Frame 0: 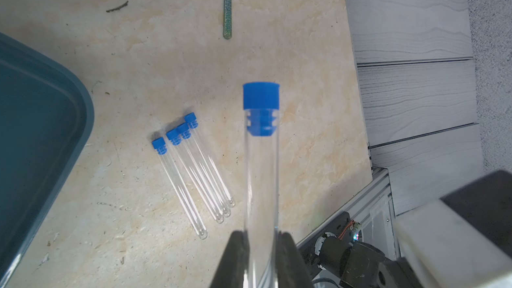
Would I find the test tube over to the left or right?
left

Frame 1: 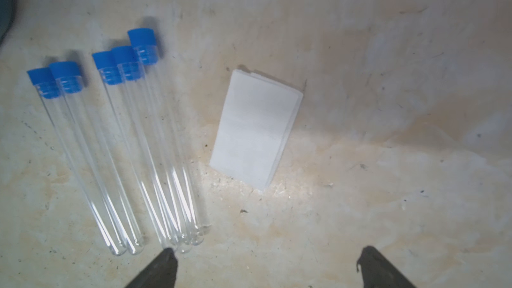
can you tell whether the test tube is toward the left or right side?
left

